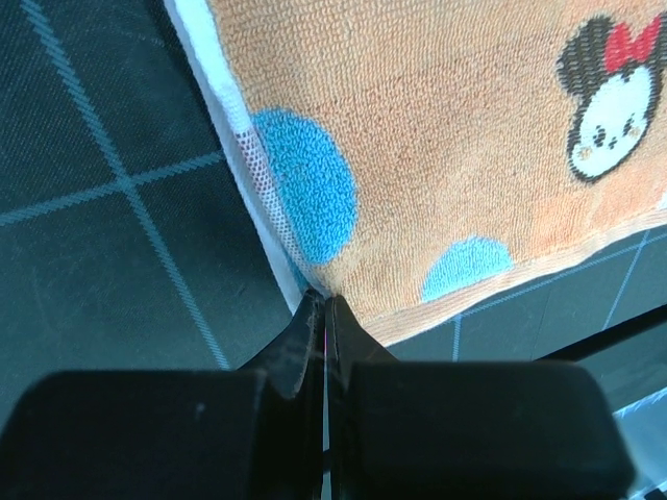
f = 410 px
What's the camera depth reading for the spot at pixel (x=427, y=282)? Report lengths in centimeters.
Answer:
15.3
What's the range from the camera to the spot at pixel (x=218, y=199)? Report lengths in centimeters.
Answer:
11.8
Which one is less deep in the scene, the spot at pixel (x=582, y=224) or the spot at pixel (x=645, y=67)?
Answer:
spot at pixel (x=645, y=67)
how far away is the spot at pixel (x=352, y=236) from the camera in this shot
Report lengths in centimeters.
Answer:
13.0
